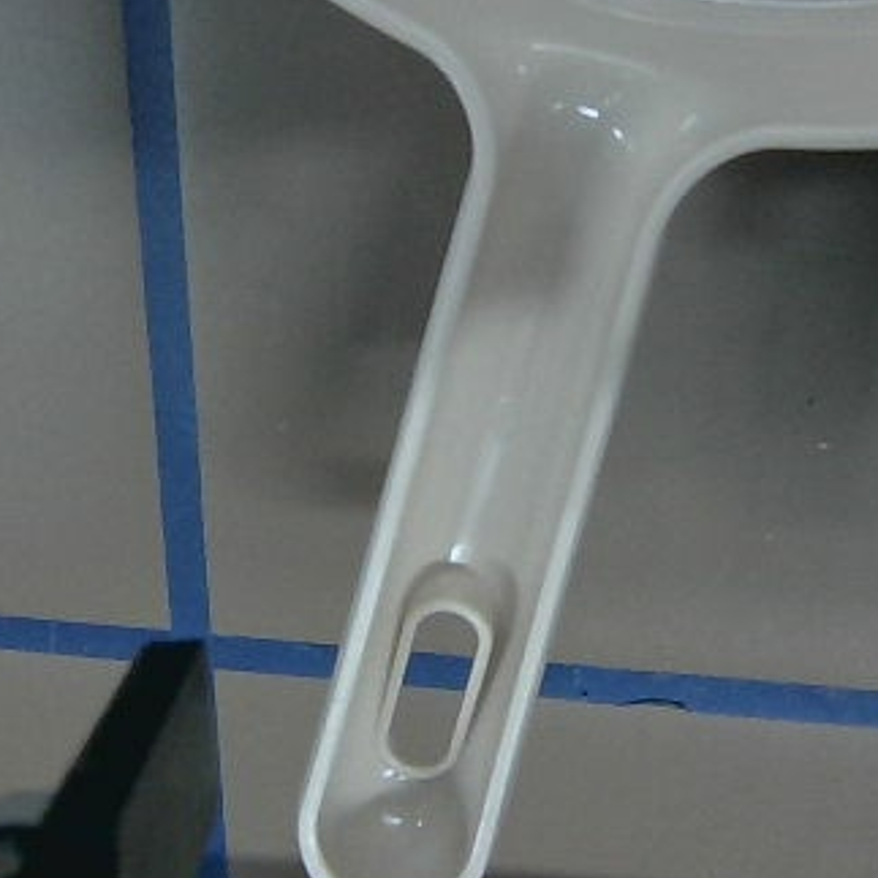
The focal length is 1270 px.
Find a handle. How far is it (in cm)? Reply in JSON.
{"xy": [583, 169], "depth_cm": 21.3}
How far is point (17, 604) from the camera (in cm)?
30.3
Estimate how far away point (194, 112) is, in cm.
25.6
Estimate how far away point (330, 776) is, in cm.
21.3
